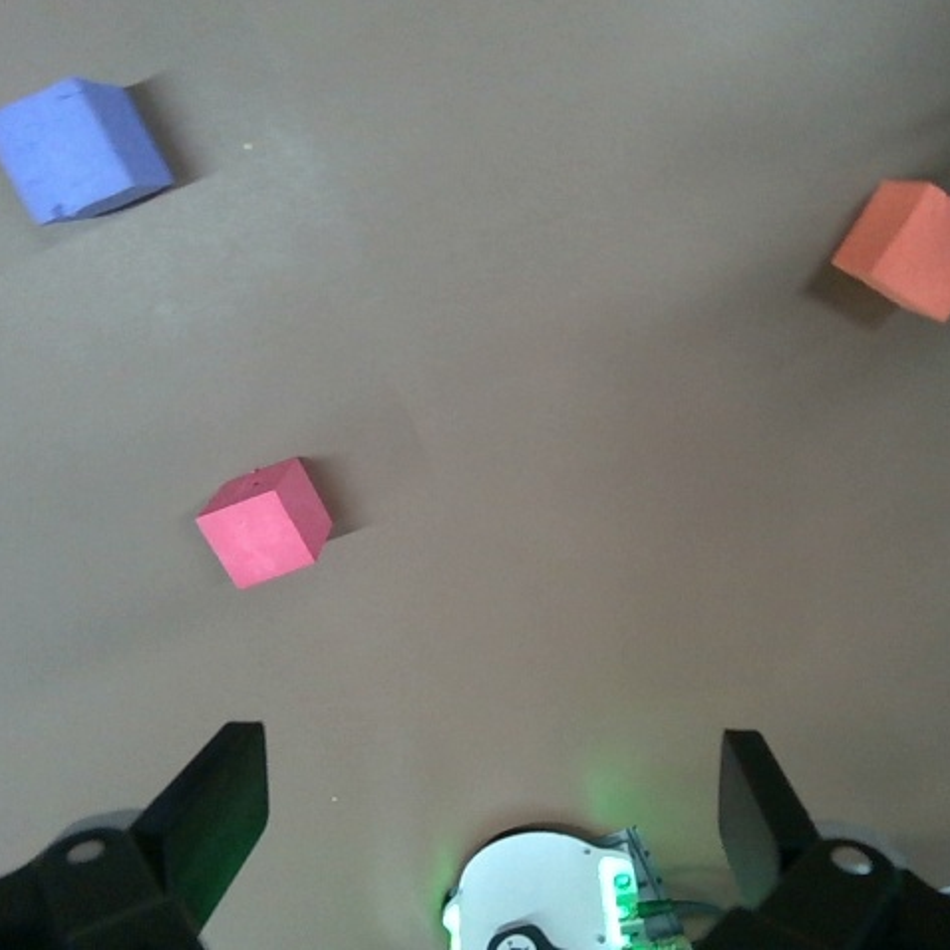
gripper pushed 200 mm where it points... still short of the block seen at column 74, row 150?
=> Yes
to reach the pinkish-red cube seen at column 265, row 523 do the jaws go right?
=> No
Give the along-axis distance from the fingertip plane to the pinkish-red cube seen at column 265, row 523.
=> Around 347 mm
